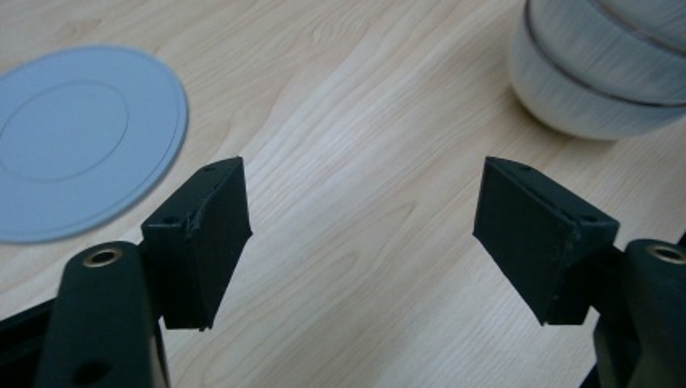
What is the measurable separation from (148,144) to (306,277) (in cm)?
13.8

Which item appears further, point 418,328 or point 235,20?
point 235,20

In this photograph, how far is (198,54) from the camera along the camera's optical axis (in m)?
0.27

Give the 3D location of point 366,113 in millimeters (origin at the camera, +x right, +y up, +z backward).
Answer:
(18, 56, -247)

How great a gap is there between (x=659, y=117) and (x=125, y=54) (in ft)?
1.15

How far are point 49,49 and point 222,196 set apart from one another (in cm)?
29.2

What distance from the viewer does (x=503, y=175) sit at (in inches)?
3.75

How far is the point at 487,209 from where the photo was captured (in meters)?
0.10

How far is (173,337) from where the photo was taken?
18.3 cm

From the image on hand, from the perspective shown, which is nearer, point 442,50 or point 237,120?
point 237,120

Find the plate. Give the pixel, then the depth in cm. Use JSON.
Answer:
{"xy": [73, 138], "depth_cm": 23.2}

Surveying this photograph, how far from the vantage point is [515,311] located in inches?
7.46

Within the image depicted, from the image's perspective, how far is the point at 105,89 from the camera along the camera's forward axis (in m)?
0.25

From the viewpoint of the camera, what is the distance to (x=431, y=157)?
0.760 ft

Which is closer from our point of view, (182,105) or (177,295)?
(177,295)

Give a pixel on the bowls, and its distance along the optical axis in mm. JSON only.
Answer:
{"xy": [607, 65], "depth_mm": 168}

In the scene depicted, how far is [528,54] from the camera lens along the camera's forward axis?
201mm

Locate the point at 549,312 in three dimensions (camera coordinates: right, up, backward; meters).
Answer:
(0.048, -0.028, -0.080)

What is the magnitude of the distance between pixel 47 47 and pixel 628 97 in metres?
0.39
